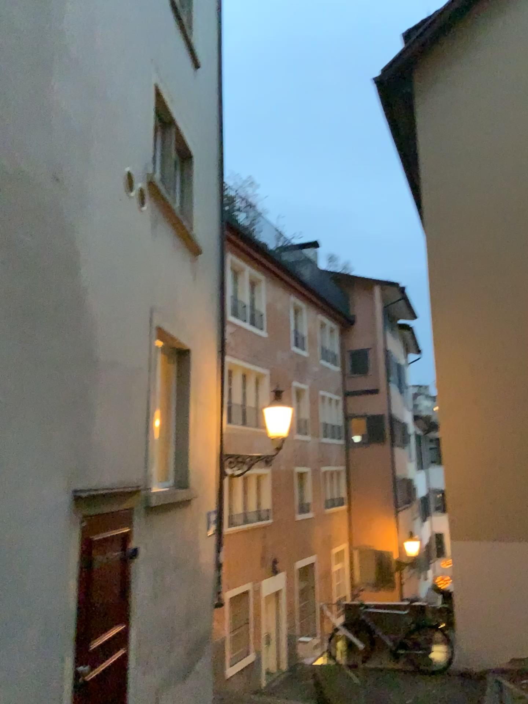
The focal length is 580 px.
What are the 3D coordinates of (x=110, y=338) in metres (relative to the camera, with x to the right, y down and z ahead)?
(-1.21, -0.05, 4.62)

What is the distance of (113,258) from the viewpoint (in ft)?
15.4

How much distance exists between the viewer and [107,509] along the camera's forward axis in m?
4.31

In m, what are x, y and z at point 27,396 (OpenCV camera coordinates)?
(-1.37, 0.30, 3.41)

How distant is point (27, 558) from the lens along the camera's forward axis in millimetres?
3324

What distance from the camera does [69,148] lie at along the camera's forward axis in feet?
13.1

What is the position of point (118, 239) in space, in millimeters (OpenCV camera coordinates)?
(-1198, -871, 4848)

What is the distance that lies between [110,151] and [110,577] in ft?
10.9

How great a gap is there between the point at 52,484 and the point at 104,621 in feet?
3.77

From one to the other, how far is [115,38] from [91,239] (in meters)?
1.79

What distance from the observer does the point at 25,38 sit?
132 inches

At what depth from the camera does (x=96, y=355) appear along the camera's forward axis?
440 centimetres

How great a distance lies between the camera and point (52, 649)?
3607 mm

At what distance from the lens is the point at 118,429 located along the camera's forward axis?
4695mm

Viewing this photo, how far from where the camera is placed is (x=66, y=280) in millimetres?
3939
